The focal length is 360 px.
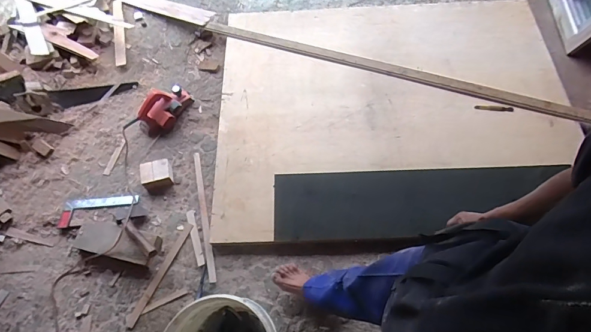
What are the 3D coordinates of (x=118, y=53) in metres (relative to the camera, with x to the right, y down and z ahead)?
(-0.879, -0.561, 1.768)

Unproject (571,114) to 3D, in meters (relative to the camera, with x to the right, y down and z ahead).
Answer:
(1.177, -0.221, 1.520)

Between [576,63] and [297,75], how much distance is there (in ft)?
4.367

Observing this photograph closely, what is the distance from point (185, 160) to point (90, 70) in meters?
0.700

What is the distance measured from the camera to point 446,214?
1.366 metres

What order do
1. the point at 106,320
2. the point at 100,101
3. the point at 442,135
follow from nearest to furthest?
the point at 106,320
the point at 442,135
the point at 100,101

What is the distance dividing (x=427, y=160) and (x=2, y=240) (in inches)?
67.17

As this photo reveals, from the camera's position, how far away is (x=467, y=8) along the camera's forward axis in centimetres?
184.2

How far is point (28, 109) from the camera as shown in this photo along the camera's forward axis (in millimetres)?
1596

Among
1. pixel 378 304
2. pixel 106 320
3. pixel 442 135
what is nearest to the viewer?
pixel 378 304

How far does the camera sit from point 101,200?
1468 millimetres

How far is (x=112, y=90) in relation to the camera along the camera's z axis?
168.5 cm

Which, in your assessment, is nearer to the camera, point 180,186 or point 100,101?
point 180,186

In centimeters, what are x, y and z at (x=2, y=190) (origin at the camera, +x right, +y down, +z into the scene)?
(-119.6, 9.9, 145.5)

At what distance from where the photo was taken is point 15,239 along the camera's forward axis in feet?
4.561

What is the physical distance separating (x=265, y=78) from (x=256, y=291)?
922 millimetres

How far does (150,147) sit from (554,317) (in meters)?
1.563

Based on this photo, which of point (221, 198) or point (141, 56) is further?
point (141, 56)

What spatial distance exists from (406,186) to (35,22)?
6.203 ft

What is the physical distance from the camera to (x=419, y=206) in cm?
139.4

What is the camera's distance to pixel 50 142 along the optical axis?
5.101 feet

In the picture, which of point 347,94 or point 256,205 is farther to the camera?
point 347,94

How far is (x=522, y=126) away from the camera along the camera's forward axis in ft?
4.934
